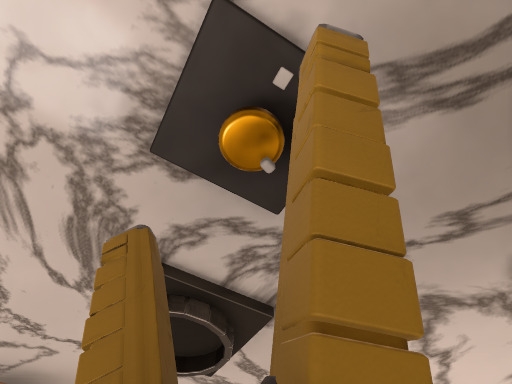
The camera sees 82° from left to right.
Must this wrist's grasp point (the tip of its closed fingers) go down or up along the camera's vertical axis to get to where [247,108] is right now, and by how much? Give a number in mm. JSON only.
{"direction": "up", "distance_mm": 51}

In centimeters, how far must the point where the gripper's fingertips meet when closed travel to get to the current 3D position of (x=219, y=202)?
8.7

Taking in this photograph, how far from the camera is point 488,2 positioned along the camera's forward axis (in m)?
0.147

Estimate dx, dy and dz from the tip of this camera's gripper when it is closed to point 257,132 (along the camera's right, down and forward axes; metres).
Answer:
(-0.005, -0.039, 0.013)

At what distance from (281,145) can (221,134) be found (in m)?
0.032

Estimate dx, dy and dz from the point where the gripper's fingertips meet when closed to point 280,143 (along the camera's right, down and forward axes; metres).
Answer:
(0.007, -0.034, 0.016)

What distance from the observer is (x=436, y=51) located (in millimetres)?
160

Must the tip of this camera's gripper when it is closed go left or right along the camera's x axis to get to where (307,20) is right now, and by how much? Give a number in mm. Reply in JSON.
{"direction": "right", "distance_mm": 21}

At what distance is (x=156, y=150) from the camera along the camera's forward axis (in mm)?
190

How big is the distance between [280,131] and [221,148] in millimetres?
33

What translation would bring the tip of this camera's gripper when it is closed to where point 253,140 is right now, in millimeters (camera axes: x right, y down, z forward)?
(-7, -36, 15)

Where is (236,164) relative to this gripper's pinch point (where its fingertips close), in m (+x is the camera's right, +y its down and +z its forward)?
(-0.017, -0.024, 0.023)

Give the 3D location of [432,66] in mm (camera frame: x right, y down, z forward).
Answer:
(98, -70, 164)

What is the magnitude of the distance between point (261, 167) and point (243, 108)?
1.31 inches

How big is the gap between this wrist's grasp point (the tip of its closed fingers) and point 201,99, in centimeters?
7.9

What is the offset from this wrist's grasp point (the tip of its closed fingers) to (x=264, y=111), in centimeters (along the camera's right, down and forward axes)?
(-0.2, -5.0, 1.1)

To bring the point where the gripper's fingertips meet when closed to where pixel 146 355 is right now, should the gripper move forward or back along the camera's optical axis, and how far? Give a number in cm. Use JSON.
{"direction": "back", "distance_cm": 5.6}

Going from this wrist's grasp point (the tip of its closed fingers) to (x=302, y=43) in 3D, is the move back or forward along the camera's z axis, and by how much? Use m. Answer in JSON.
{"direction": "forward", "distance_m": 0.020}

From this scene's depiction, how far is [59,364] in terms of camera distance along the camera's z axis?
1.197 ft

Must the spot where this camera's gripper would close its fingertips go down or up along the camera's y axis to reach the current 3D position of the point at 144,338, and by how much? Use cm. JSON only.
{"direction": "down", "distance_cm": 3.7}
